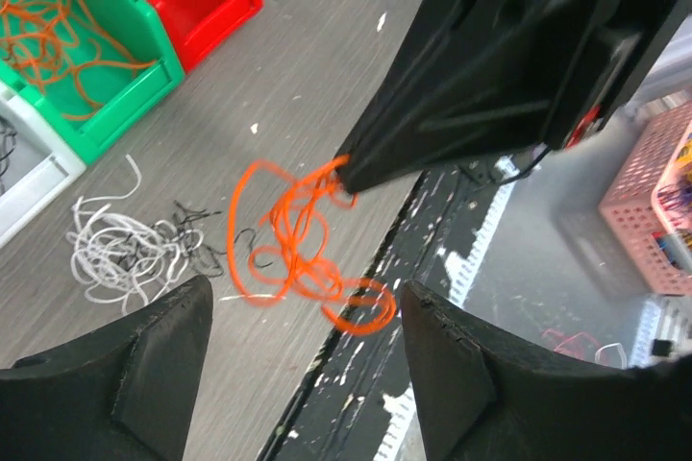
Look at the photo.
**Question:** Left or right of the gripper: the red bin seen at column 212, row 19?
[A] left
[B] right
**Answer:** A

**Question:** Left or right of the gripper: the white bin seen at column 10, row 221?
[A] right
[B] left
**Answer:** B

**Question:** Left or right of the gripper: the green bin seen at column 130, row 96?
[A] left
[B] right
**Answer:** A

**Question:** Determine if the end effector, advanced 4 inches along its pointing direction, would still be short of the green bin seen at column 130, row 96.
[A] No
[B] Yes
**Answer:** B

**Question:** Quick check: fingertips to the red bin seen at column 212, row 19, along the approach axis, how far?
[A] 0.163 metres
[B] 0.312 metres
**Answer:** B

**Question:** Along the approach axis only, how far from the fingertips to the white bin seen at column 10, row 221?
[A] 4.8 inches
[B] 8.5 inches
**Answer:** A

